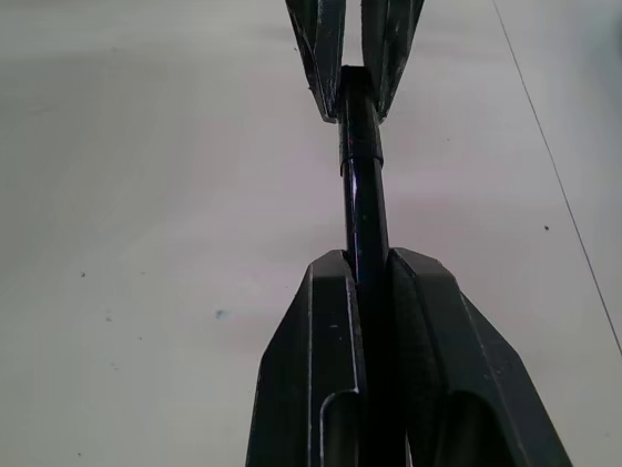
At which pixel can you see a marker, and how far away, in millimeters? 364,203, 97 mm
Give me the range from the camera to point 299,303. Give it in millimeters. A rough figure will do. The camera is 72 mm from point 299,303.
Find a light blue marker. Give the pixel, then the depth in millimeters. I'd need a view that shows the light blue marker, and this one doesn't.
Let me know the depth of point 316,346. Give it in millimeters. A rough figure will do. Close to 62 mm.
